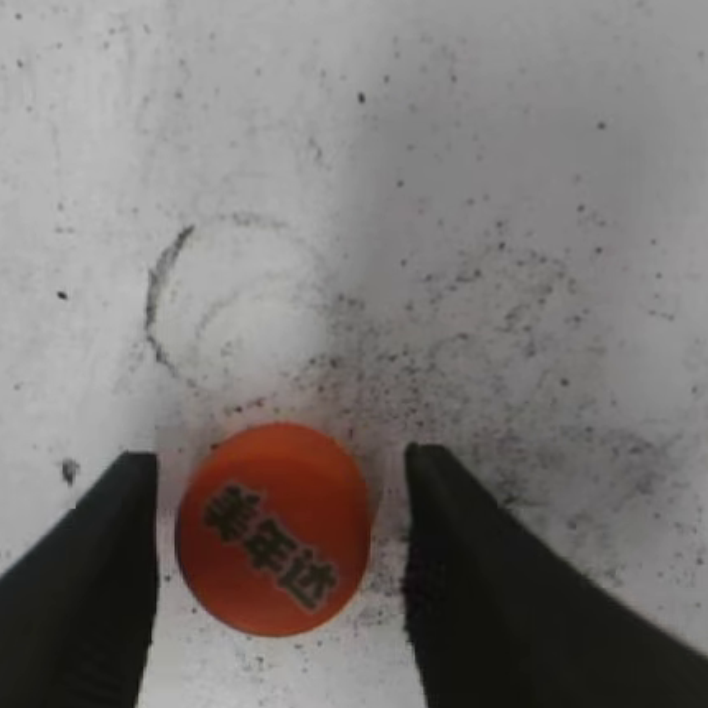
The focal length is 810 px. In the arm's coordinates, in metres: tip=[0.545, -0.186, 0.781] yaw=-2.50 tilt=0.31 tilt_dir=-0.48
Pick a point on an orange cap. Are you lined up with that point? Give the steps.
Orange cap: pixel (272, 531)
Where the gripper would land: (282, 515)
Gap right in the picture ≈ -0.001 m
Gap up in the picture ≈ 0.000 m
Picture right, in the arm's axes = (cos(yaw), sin(yaw)) = (cos(-2.50), sin(-2.50)) = (-0.801, -0.598)
Picture up, in the arm's axes = (-sin(yaw), cos(yaw)) = (0.598, -0.801)
Move = gap right × picture right + gap up × picture up = -0.001 × (-0.801, -0.598) + 0.000 × (0.598, -0.801) = (0.001, 0.001) m
New position = tip + move = (0.545, -0.186) + (0.001, 0.001) = (0.546, -0.185) m
Distance to move = √(0.001² + 0.001²) = 0.001 m
Lined up (within 0.02 m)? 0.001 < 0.02, so yes
